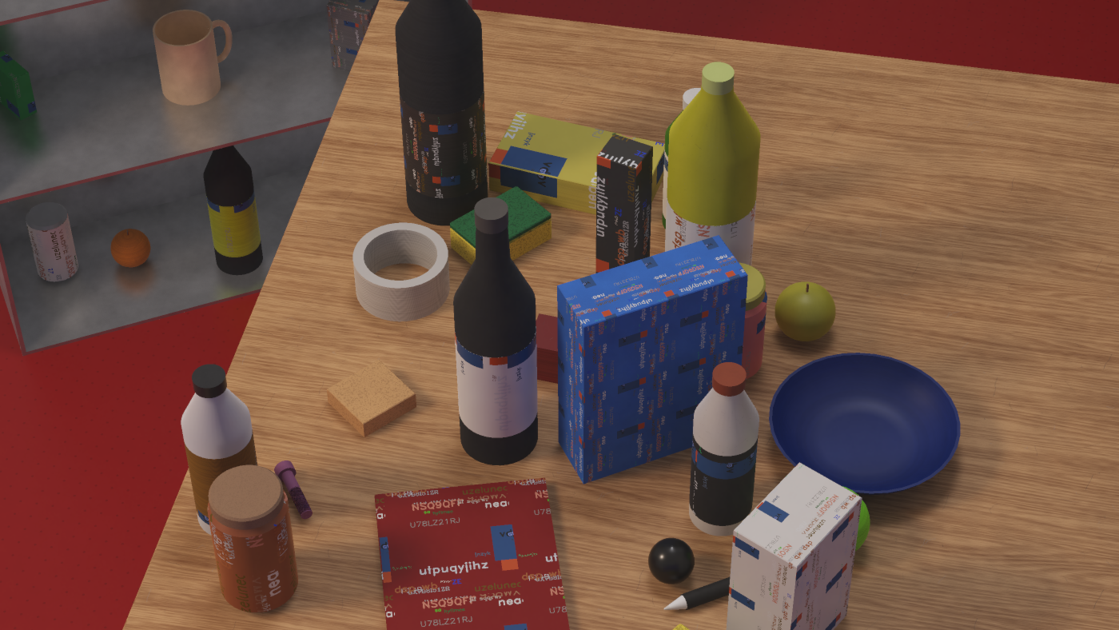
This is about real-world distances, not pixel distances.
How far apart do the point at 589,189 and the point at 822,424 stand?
1.267 ft

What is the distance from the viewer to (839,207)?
8.236 feet

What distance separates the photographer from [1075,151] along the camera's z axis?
8.442 feet

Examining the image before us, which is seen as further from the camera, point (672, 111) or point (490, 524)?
point (672, 111)

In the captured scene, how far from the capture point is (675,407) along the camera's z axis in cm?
221.3

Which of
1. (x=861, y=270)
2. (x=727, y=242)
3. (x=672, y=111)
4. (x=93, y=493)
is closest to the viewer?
(x=727, y=242)

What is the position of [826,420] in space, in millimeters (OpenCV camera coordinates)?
(262, 104, 2284)

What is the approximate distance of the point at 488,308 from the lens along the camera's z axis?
83.14 inches

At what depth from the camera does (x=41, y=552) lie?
3.380m

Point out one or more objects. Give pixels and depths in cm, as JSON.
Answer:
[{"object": "jar", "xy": [252, 539], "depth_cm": 204.6}]

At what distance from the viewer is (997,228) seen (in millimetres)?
2486

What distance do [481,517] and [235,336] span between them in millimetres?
1567

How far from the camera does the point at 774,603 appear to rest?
2001 millimetres

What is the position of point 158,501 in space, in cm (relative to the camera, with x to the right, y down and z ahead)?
(-59.4, 27.6, 344.7)

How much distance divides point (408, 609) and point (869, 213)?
71.7cm

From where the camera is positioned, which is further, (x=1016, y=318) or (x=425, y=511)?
(x=1016, y=318)

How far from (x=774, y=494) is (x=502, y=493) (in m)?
0.317

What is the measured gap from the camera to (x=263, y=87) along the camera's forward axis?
3.622 metres
